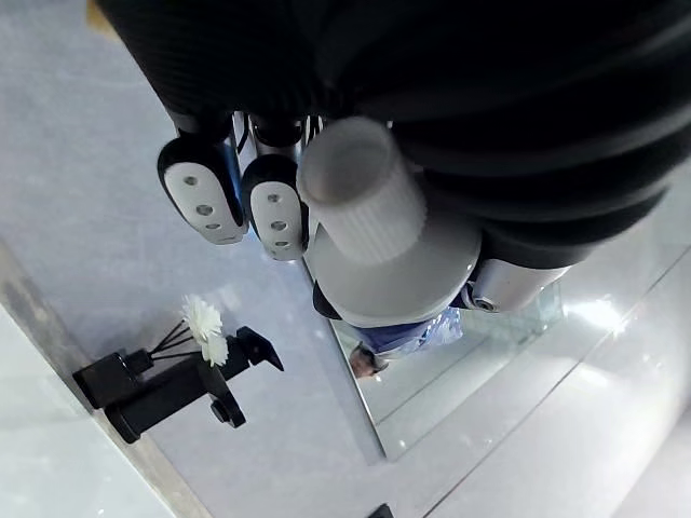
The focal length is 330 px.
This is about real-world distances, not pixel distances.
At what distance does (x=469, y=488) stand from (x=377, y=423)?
0.367m

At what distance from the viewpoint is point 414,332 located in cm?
9.7

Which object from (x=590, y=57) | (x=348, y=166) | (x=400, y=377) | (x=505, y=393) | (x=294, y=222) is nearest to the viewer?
(x=590, y=57)

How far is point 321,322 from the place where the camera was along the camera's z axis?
0.513 meters

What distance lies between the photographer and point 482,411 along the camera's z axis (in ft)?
2.590

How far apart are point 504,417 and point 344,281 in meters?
0.927

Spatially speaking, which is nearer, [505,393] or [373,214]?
[373,214]

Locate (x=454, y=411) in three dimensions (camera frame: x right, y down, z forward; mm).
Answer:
(227, 322, 734)

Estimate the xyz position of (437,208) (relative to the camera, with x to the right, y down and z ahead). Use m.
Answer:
(0.021, -0.015, 0.081)

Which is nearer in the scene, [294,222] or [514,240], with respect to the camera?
[514,240]

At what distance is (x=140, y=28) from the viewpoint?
0.056m

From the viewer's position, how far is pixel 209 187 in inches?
3.71

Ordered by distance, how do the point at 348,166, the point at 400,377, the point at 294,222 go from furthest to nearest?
the point at 400,377 > the point at 294,222 > the point at 348,166

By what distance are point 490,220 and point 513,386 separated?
923 mm

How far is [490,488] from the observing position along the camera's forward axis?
806mm

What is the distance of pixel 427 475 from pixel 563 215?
78.8 cm

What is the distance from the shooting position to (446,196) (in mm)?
74

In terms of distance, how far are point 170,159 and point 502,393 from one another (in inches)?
36.36

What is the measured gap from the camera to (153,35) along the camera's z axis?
56 millimetres

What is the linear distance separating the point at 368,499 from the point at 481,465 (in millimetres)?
338

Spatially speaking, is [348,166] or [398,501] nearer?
[348,166]

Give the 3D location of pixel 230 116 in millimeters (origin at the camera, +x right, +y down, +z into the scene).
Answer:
(-34, -42, 89)

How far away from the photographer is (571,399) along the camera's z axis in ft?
3.180
